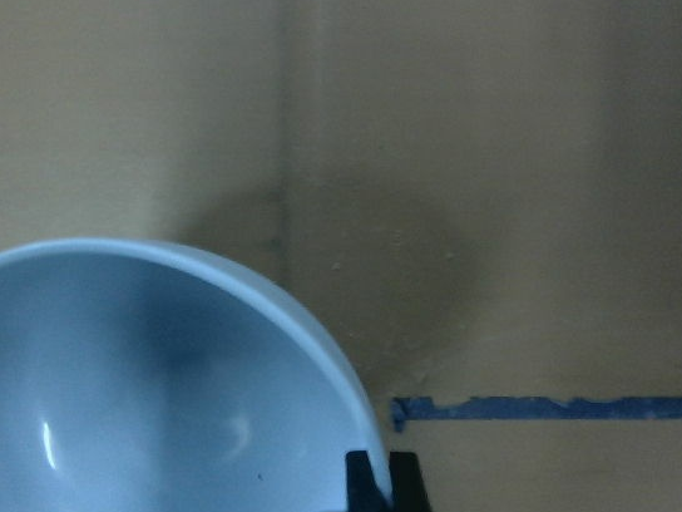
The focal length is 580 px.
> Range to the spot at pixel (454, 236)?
About 9.3 in.
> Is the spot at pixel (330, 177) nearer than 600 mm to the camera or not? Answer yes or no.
Yes.
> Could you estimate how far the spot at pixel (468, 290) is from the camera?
That's 9.4 in.
